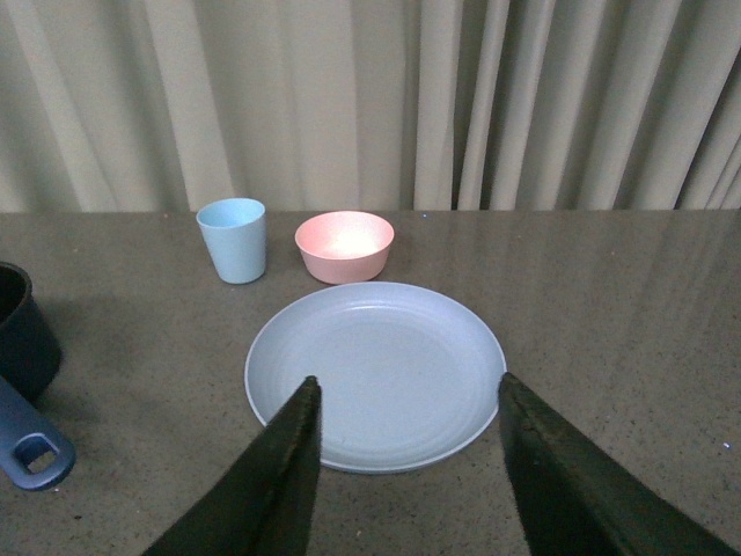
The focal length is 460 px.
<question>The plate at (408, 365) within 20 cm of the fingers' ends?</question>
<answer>no</answer>
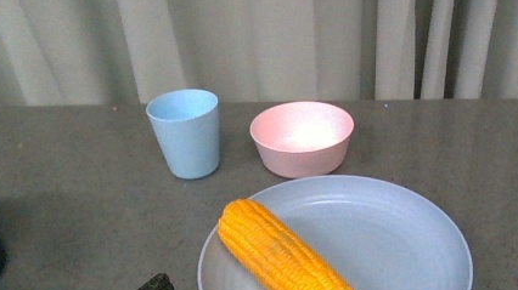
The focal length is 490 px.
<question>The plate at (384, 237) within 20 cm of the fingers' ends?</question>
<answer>no</answer>
